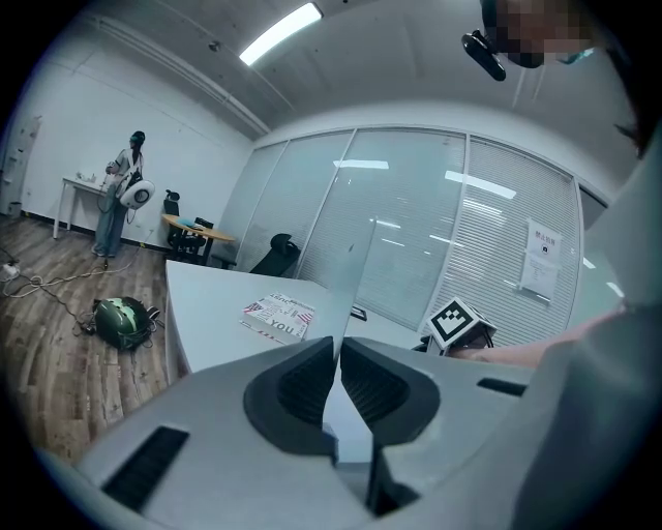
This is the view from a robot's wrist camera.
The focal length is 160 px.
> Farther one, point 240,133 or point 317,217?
Point 240,133
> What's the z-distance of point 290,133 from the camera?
191 cm
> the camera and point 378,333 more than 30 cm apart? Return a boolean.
True
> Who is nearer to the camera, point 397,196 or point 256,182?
Point 397,196
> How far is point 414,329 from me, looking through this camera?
89 cm
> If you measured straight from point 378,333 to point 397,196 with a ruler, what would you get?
98 cm
